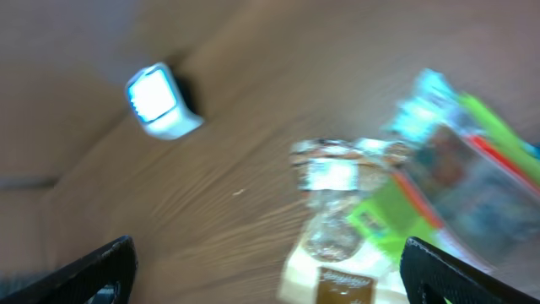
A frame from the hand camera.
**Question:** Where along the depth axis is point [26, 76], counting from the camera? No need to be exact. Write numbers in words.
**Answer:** Twenty inches.

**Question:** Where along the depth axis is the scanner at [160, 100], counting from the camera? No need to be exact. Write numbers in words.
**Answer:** Twenty inches.

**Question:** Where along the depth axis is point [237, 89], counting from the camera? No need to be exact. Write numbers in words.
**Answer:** Twenty inches.

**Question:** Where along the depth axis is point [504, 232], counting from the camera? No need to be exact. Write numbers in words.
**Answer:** Eleven inches.

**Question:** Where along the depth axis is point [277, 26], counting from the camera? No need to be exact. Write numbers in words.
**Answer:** Eighteen inches.

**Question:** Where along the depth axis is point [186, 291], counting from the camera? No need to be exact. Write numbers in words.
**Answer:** Twenty-one inches.

